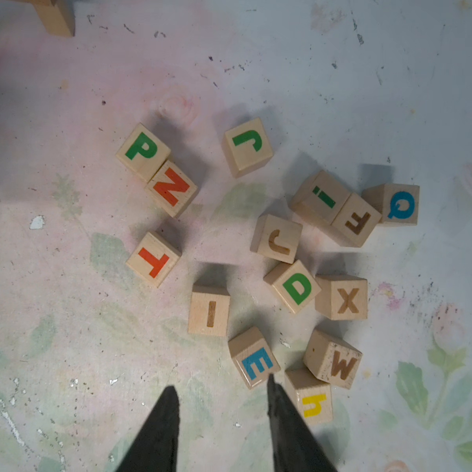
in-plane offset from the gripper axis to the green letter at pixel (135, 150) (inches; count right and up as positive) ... (-2.3, 2.3)
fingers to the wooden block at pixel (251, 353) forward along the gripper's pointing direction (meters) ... 0.083
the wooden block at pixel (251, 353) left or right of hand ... right
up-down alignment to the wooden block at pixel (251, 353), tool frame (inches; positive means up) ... -2.9
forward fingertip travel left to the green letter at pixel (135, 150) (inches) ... 5.4
